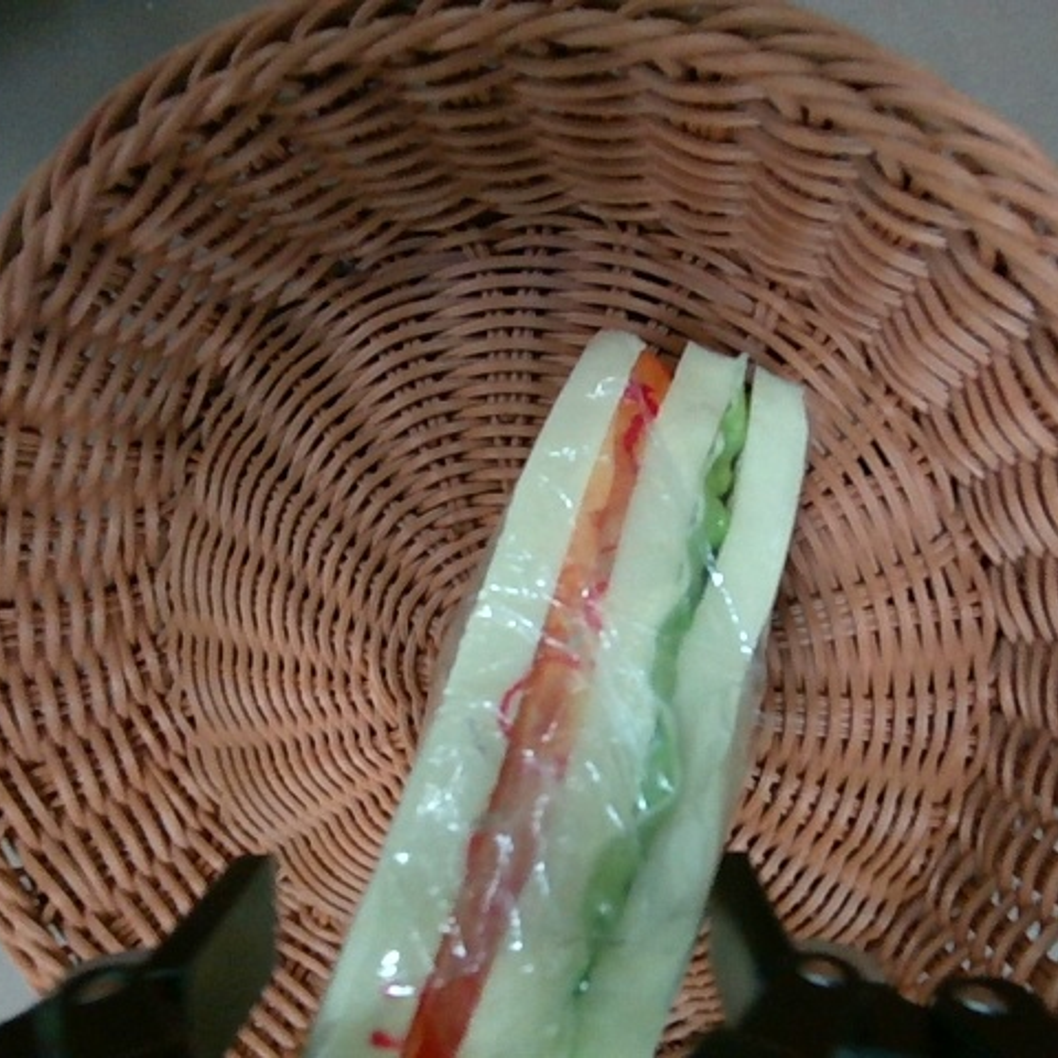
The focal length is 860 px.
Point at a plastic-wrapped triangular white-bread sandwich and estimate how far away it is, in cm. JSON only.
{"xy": [530, 913], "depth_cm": 11.9}
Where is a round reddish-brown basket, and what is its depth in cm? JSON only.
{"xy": [265, 331], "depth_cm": 21.1}
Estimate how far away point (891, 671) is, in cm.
19.7
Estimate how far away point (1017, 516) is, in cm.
17.3
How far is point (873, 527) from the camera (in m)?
0.192
